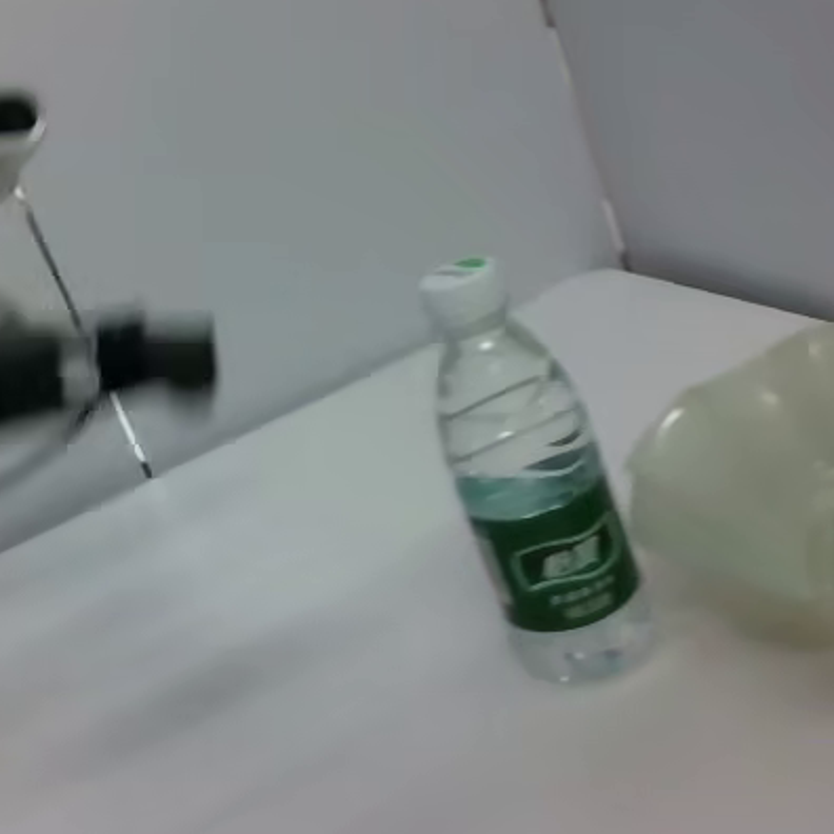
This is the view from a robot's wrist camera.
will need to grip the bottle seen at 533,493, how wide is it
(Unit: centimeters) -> About 5.9cm, judging by the image.
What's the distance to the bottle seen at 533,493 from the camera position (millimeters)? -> Depth: 497mm.
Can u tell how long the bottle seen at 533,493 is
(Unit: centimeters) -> 18.2cm.
